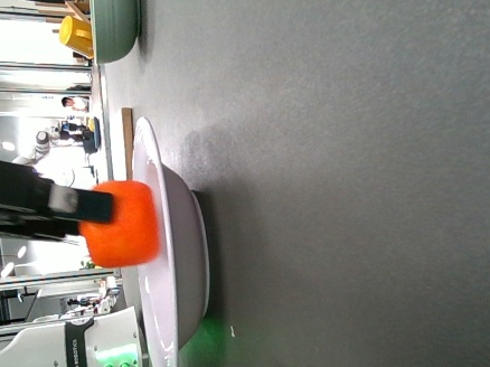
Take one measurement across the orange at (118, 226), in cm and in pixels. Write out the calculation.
True span ≈ 6.7 cm
Edges: (113, 180), (123, 267)
Apparent span = √((123 - 113)² + (267 - 180)²) = 88 px
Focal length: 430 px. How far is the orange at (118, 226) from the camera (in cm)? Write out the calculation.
Distance = focal length · true span / apparent span = 430 · 6.7 / 88 = 32.7 cm
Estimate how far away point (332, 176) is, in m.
0.144
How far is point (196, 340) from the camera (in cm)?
37.3
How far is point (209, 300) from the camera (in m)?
0.317
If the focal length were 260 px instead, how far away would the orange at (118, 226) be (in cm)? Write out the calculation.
Distance = focal length · true span / apparent span = 260 · 6.7 / 88 = 19.8 cm
